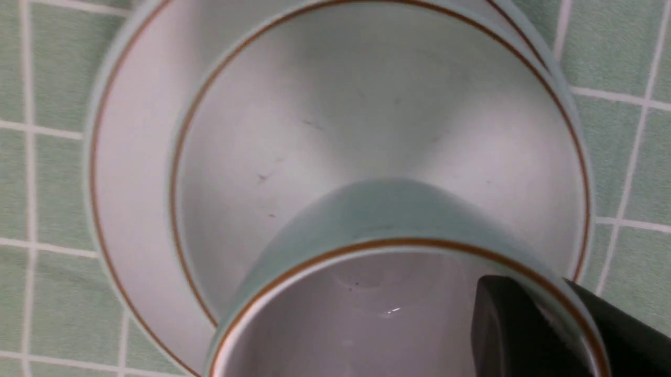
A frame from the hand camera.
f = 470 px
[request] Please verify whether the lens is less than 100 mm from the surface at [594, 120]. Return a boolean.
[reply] false
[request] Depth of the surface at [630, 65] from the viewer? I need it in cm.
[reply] approximately 18 cm
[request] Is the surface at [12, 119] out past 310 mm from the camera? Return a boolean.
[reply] false
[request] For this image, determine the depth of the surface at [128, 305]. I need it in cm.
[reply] approximately 17 cm
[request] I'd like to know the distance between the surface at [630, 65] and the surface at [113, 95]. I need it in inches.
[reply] approximately 7 in
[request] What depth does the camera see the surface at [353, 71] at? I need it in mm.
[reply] approximately 172 mm
